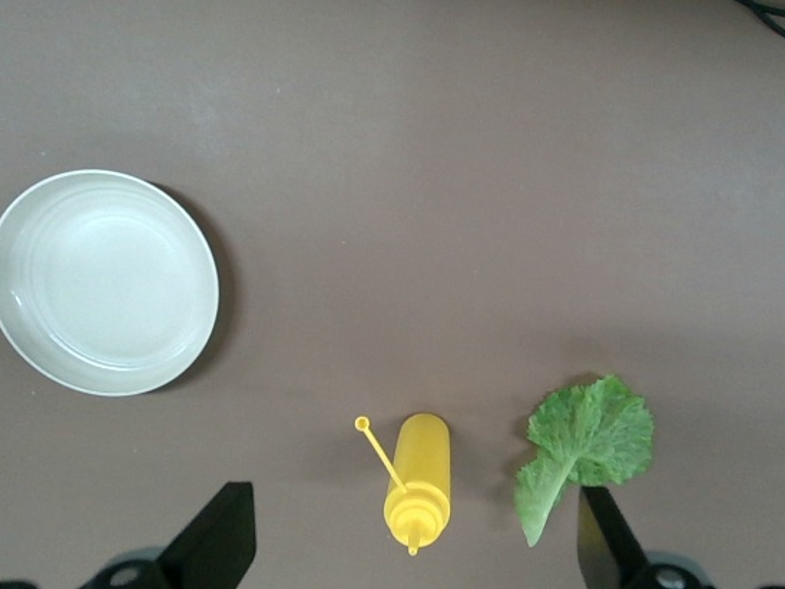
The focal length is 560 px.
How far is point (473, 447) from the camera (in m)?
0.533
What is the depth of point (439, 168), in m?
0.490
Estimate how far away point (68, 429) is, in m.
0.522
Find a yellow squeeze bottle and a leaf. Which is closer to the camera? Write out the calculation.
Yellow squeeze bottle: at (417, 505), depth ~ 38.1 cm
Leaf: at (589, 430), depth ~ 50.7 cm
Depths: 38.1 < 50.7
Closer to the camera: yellow squeeze bottle
